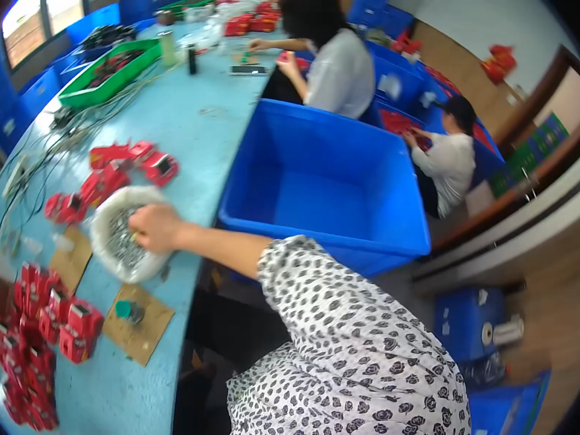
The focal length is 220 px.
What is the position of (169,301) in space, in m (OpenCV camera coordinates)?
(-0.218, 0.151, 0.341)

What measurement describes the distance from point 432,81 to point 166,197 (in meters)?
2.41

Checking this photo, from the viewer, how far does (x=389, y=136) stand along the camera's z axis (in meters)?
0.75

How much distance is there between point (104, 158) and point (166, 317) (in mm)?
413

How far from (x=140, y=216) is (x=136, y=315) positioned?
0.603 feet

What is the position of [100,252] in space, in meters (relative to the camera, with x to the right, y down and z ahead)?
(-0.361, 0.063, 0.310)

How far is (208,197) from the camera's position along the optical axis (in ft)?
1.50

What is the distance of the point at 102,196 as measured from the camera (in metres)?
0.38

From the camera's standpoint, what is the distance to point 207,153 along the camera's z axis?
50.7 centimetres

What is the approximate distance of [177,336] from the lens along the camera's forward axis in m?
0.32

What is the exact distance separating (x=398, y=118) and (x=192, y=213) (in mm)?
1676

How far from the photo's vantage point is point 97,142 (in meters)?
0.47

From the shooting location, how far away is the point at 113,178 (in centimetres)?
38.4

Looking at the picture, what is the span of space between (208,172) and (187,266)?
8.81 inches

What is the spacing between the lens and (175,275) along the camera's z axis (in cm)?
36.6

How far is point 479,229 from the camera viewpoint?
31.12 inches

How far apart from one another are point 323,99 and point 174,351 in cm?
85.9

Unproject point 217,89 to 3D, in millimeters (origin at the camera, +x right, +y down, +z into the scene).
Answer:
(-238, -436, 641)
